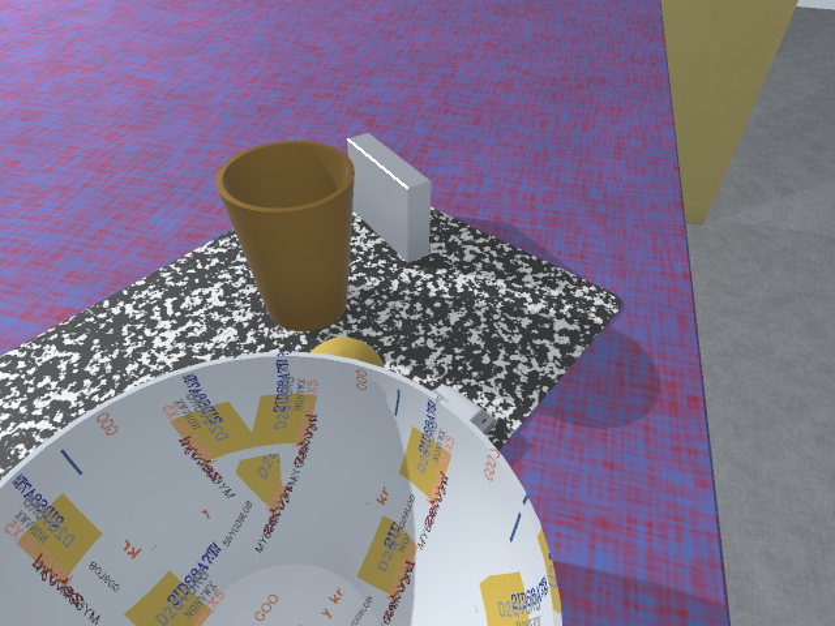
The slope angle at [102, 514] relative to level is 57°.
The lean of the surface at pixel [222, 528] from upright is 45°.
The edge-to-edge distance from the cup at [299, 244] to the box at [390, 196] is 1.5in.
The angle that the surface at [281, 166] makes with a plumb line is 7°.
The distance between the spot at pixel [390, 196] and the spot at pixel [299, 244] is 3.7in.
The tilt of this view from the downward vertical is 46°.
